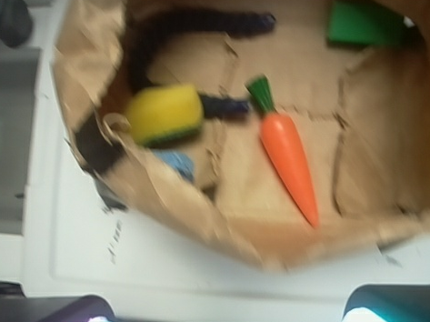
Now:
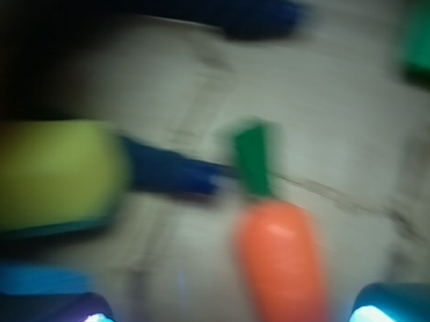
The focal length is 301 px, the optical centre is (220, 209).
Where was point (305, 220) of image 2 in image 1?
[288, 121]
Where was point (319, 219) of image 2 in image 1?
[297, 124]
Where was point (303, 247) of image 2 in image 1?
[288, 132]
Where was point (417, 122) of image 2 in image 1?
[343, 70]
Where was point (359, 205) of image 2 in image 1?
[316, 115]
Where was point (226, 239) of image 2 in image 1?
[252, 139]
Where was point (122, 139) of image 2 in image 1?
[199, 95]
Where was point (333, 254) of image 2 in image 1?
[306, 140]
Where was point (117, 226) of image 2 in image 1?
[199, 139]
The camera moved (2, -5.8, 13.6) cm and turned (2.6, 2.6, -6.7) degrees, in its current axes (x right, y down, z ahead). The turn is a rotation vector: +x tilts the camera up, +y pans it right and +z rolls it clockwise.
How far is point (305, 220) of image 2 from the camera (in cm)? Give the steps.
In image 1: (288, 121)
Lens distortion: small
With the camera's turn undone = (288, 121) rotated by (-2.6, -2.6, 6.7) degrees = (282, 144)
Disparity in y = 144 − 220 = -76 px
Pixels from centre = 144 − 209 = -65 px
Depth = (focal length × move down − pixels from centre × move ahead) / disparity = (301 × (-5.8) − (-65) × 13.6) / (-76) = (-1745.8 − (-884)) / (-76) = -861.8 / (-76) = 11.3 cm
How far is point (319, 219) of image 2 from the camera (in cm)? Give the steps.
In image 1: (297, 124)
Lens distortion: small
With the camera's turn undone = (297, 124) rotated by (-2.6, -2.6, 6.7) degrees = (290, 148)
Disparity in y = 148 − 219 = -71 px
Pixels from centre = 148 − 209 = -61 px
Depth = (focal length × move down − pixels from centre × move ahead) / disparity = (301 × (-5.8) − (-61) × 13.6) / (-71) = (-1745.8 − (-829.6)) / (-71) = -916.2 / (-71) = 12.9 cm
